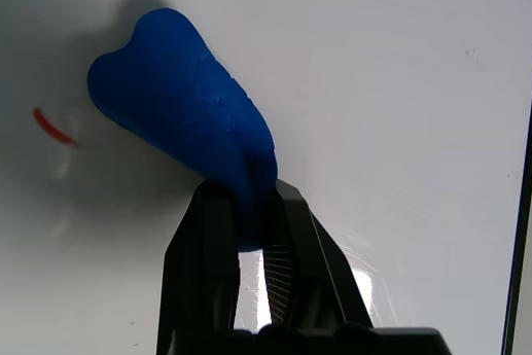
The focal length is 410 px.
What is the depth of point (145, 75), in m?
0.12
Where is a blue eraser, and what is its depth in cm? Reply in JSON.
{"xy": [186, 121], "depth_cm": 11.7}
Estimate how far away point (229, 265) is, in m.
0.09
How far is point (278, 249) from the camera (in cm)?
10.7
